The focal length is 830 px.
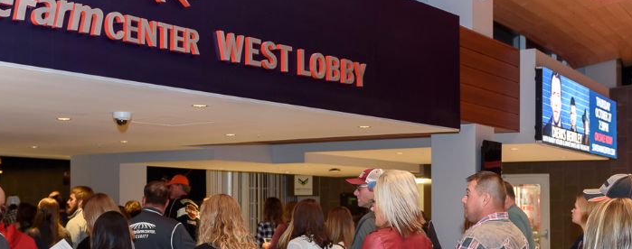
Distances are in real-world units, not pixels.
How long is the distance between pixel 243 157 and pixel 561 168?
260 inches

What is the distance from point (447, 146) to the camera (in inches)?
372

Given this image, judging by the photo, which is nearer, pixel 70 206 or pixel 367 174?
pixel 367 174

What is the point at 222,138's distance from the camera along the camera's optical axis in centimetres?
967

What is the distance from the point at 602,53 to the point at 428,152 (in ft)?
15.0

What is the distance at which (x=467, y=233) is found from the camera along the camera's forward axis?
149 inches

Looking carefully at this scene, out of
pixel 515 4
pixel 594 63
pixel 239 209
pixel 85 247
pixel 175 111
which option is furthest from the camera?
pixel 594 63

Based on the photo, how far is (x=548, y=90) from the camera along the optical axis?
10.2m

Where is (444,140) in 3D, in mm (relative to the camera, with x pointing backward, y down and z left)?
(-9469, 178, -1445)

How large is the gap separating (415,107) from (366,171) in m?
3.58

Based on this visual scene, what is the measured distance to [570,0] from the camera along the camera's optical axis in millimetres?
10888

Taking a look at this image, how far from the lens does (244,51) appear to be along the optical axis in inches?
240

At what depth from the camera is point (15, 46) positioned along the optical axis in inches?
178

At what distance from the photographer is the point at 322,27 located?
695cm

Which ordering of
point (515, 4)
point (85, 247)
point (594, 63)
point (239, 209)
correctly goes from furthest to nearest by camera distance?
1. point (594, 63)
2. point (515, 4)
3. point (85, 247)
4. point (239, 209)

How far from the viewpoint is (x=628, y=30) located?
13.1 metres

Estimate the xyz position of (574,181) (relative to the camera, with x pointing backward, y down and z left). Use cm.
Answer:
(-1512, 103, -462)

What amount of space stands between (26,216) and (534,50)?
6269 mm

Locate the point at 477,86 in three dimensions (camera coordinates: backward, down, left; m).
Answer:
(-9.28, -0.42, -1.78)

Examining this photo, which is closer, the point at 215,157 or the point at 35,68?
the point at 35,68

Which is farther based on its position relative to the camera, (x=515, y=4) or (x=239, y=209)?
(x=515, y=4)

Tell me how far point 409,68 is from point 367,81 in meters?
0.78

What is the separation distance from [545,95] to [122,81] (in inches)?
250
